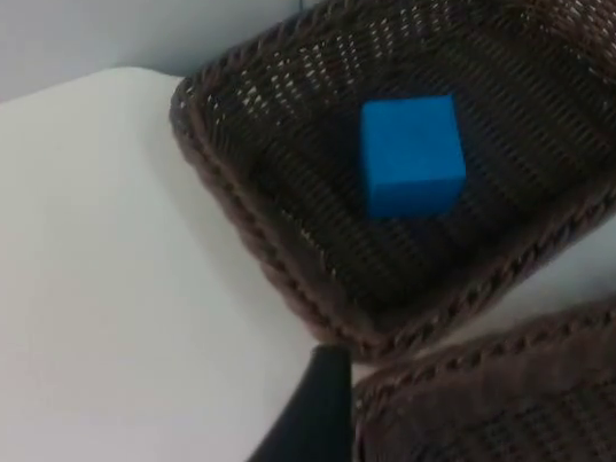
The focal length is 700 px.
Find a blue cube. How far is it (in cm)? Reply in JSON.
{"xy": [414, 172], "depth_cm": 36.1}
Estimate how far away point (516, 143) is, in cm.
43.3
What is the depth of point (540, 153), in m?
0.43
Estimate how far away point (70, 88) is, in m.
0.45
